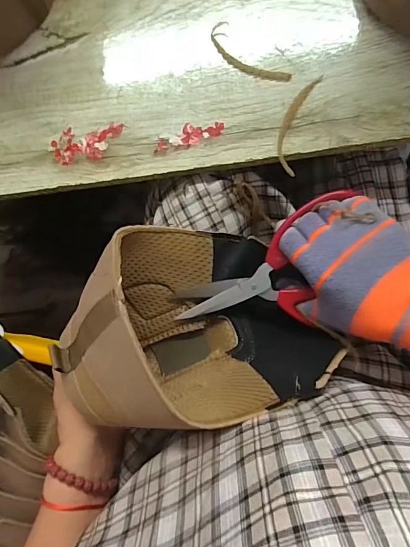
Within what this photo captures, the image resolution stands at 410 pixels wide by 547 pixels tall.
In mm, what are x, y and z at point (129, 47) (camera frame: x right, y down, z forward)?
(-73, -218, 374)

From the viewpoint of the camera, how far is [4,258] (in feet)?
3.20

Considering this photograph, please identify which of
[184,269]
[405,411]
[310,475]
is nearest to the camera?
[310,475]

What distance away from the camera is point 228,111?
0.36 m

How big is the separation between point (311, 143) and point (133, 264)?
0.19 m

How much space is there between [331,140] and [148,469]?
30.6 cm

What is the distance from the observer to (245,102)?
35.9 cm

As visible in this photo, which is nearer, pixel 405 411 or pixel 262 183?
pixel 405 411

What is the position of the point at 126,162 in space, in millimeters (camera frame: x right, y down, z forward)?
(-74, -106, 367)

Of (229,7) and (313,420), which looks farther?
(229,7)

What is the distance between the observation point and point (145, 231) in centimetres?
33.2

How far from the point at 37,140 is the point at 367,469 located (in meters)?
0.38

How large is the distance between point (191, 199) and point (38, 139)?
162 millimetres

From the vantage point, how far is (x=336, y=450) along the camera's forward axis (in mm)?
200

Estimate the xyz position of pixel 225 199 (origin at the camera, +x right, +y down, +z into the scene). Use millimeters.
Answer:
(19, -72, 373)

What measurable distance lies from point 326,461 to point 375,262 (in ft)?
0.50

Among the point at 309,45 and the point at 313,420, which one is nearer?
the point at 313,420

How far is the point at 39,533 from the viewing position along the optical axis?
0.30m

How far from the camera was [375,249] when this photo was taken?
287 mm

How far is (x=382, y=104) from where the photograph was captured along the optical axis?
13.53 inches

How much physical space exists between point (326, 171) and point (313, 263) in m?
0.15

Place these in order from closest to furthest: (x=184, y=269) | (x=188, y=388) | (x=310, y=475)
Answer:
1. (x=310, y=475)
2. (x=188, y=388)
3. (x=184, y=269)

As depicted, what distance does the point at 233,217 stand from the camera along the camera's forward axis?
38.0cm
